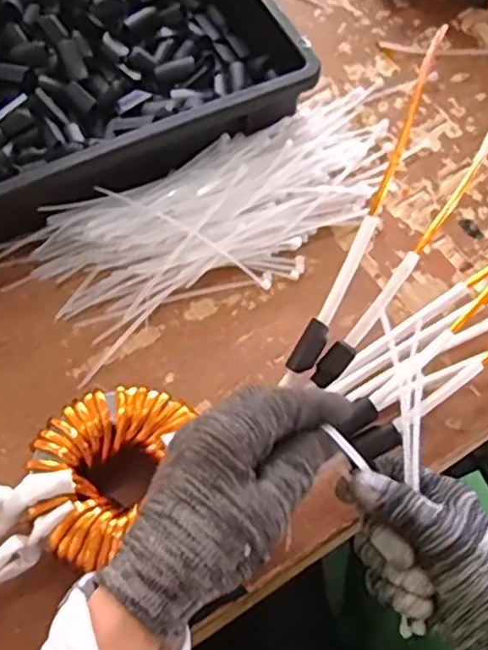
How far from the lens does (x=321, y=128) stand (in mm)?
548

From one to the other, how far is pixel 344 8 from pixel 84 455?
0.470 m

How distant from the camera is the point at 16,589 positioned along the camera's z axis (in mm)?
378

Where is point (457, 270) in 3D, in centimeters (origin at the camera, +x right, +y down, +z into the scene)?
(15.9, -3.9, 49.7)

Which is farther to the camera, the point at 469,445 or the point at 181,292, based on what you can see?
the point at 181,292

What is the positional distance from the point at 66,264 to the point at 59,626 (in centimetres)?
28.1

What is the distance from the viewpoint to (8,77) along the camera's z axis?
1.723 feet

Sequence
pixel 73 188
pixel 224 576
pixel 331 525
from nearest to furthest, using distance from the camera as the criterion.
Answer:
pixel 224 576 < pixel 331 525 < pixel 73 188

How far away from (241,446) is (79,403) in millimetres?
149

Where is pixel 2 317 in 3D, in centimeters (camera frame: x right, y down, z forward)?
(-17.4, -0.4, 47.9)

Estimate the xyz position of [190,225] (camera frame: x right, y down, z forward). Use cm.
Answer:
(-3.8, -7.0, 48.0)

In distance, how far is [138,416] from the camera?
1.328 ft

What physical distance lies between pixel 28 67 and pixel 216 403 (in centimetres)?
30.5

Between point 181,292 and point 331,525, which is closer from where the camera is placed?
point 331,525

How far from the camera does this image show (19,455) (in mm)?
430

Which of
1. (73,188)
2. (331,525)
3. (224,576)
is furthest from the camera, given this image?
(73,188)

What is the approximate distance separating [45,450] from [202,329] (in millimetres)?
144

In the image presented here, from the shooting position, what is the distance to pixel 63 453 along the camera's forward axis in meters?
0.386

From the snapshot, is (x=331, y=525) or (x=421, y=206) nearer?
(x=331, y=525)

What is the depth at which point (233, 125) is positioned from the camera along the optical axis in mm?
516

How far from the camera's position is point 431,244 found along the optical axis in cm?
50.8

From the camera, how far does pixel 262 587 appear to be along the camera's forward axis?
1.290ft

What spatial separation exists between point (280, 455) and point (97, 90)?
0.376 metres
